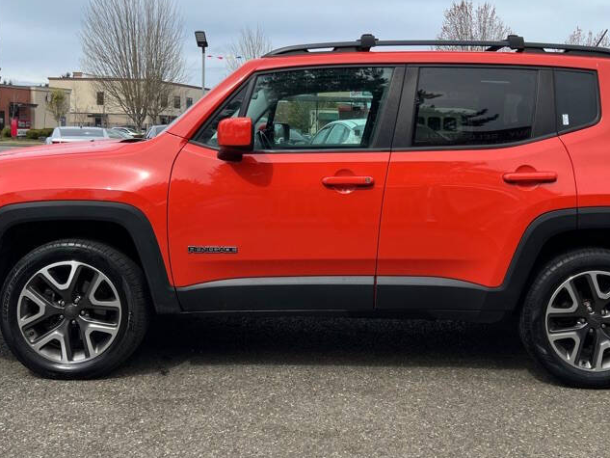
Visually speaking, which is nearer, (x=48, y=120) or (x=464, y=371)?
(x=464, y=371)

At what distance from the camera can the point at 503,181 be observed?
11.8 ft

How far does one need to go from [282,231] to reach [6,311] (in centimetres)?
151

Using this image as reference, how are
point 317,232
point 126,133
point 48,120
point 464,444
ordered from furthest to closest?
point 48,120, point 126,133, point 317,232, point 464,444

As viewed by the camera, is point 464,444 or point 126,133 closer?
point 464,444

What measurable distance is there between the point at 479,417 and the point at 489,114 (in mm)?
1550

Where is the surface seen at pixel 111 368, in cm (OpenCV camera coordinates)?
(-102, 74, 387)

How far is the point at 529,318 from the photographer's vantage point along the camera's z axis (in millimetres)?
3679

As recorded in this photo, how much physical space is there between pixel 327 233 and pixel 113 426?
4.45 feet

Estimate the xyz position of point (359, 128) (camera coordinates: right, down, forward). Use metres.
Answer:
(0.30, -0.54, 3.73)

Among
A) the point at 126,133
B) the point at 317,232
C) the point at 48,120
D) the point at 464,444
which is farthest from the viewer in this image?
the point at 48,120

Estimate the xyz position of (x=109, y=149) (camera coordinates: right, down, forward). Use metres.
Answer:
(-1.06, -0.43, 3.86)

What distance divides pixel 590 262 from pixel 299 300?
1537 millimetres

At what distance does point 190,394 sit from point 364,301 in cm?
101

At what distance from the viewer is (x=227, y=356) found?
4244 millimetres

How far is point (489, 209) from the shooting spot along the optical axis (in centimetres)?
360

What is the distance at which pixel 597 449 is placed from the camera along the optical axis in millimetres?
3050

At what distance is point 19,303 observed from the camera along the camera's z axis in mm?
3832

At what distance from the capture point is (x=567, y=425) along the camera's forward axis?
329 centimetres

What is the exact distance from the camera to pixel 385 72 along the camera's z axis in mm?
3775

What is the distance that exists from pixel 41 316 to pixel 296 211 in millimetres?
1447

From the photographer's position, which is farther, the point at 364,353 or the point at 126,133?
the point at 126,133

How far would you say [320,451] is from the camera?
121 inches
